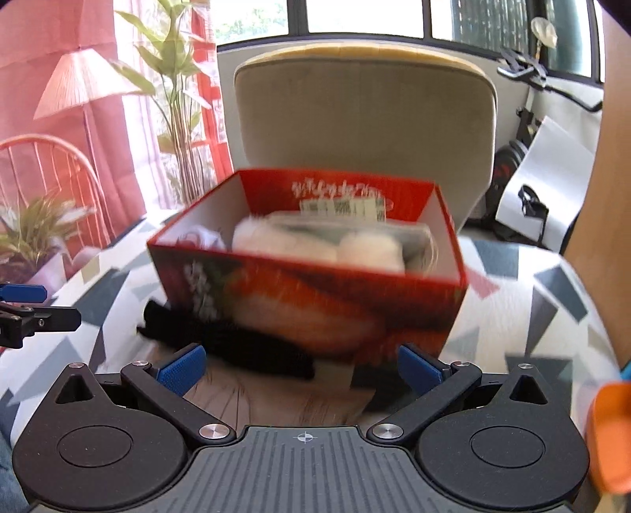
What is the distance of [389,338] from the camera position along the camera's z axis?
0.851 ft

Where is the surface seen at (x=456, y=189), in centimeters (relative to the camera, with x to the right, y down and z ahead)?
(27.6, -15.5, 45.9)

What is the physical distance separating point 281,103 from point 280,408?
408mm

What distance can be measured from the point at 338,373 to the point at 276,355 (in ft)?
0.224

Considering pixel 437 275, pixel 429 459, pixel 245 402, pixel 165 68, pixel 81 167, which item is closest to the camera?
pixel 429 459

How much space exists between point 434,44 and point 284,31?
88.5cm

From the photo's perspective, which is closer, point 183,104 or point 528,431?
point 528,431

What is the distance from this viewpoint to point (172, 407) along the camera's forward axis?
0.209ft

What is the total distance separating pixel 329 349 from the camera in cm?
29.3

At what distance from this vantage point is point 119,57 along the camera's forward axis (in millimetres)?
421

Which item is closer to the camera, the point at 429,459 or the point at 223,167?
the point at 429,459

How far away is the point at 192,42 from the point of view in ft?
1.981

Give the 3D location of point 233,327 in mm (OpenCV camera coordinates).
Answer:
(-75, 55, 311)

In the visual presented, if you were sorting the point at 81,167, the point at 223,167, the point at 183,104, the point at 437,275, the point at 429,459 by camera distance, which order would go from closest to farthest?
1. the point at 429,459
2. the point at 437,275
3. the point at 81,167
4. the point at 183,104
5. the point at 223,167

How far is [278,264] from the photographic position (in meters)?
0.242

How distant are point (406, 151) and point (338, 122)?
11.4 centimetres

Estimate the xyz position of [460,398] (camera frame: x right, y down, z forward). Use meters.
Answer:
(0.044, 0.034, 0.068)

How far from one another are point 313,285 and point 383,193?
0.230 metres

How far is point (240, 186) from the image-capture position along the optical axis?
1.496 ft

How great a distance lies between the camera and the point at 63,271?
455 millimetres

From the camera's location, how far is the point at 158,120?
0.615m

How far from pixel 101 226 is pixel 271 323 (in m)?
0.511

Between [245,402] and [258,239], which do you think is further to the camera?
[258,239]
